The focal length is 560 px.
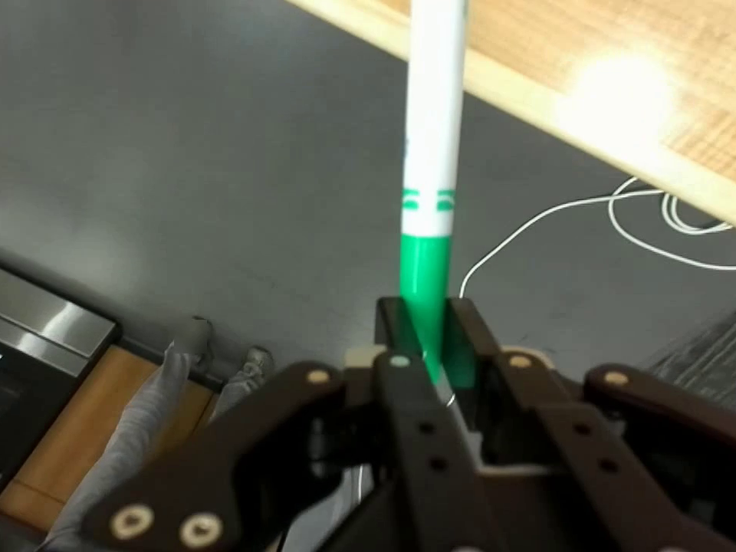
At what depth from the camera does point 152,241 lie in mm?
1852

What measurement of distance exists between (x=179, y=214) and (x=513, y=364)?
1.741m

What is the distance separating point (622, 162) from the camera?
29.6cm

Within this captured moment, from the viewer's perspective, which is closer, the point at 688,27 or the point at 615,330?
the point at 688,27

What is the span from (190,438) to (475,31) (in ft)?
0.786

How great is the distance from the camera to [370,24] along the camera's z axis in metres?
0.279

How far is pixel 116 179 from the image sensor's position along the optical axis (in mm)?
1700

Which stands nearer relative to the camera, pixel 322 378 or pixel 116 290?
pixel 322 378

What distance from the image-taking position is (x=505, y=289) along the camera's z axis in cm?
163.1

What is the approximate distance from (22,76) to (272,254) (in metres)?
0.867

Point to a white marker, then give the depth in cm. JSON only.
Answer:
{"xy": [435, 115], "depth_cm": 14.7}

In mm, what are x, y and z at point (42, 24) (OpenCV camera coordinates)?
(-844, -652, 1401)

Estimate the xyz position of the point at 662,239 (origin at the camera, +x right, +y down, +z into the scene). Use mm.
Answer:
(711, -88, 1424)

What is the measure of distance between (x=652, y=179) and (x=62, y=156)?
5.874 feet

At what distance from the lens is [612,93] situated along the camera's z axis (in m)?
0.275

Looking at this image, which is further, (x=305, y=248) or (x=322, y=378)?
(x=305, y=248)

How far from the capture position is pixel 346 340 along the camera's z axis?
1963 millimetres

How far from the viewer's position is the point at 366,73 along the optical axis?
1.299 m
